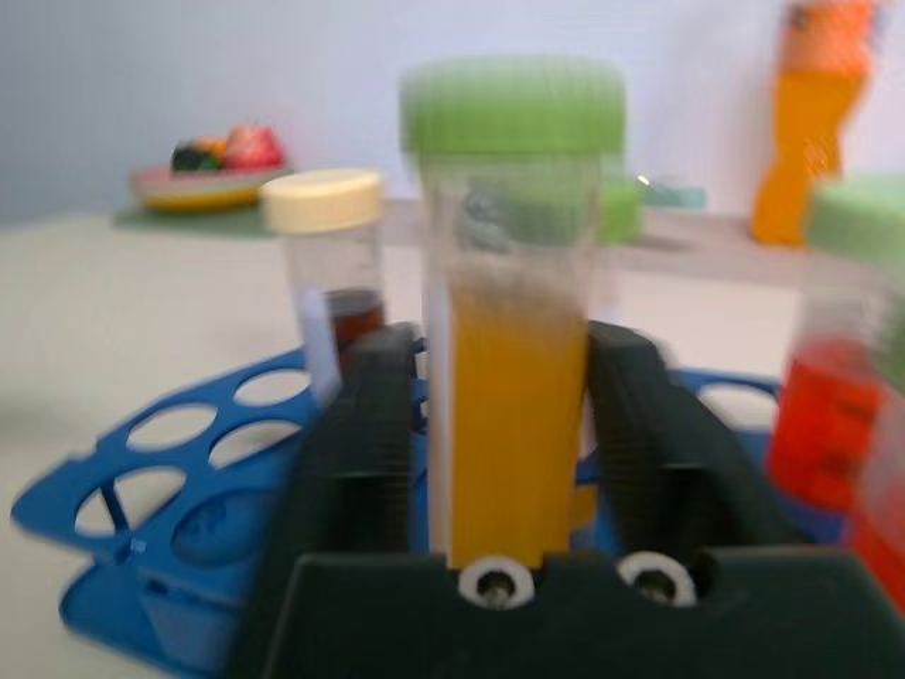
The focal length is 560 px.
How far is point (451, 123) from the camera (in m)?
0.075
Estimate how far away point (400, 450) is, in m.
0.076
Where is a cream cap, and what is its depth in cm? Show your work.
Position in the image: (321, 201)
Edges: (263, 207), (381, 194)
Apparent size = √((381 − 263)² + (207 − 194)²) = 119 px
True size ≈ 3.3 cm
Distance = focal length × true size ÷ apparent size = 560 × 3.3 ÷ 119 = 15.5 cm
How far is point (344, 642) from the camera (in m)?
0.052
